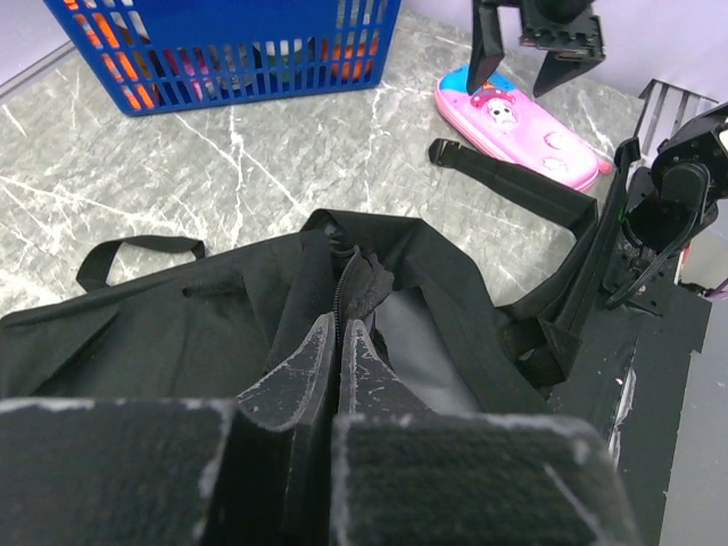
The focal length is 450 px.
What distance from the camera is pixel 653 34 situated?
60.0 cm

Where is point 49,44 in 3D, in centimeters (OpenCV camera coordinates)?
(-42.5, -31.4, 59.8)

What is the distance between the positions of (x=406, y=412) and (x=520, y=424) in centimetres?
4.3

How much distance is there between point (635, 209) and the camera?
484 millimetres

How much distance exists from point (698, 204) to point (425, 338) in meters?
0.28

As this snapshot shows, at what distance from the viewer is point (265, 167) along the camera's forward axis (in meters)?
0.52

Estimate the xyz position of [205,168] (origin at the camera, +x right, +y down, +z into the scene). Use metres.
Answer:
(-0.182, -0.124, 0.513)

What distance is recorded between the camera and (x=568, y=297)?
15.96 inches

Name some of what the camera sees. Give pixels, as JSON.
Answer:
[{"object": "student bag", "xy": [149, 313]}]

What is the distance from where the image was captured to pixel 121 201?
0.48 meters

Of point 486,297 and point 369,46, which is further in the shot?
point 369,46

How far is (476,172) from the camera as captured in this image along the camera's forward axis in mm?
525

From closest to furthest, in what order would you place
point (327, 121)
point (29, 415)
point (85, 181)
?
point (29, 415) → point (85, 181) → point (327, 121)

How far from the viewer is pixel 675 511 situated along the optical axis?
14.45 inches

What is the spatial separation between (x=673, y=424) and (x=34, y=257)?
63.6 cm

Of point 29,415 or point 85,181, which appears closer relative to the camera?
point 29,415

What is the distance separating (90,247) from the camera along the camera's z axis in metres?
0.45

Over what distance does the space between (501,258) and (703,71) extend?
435 millimetres
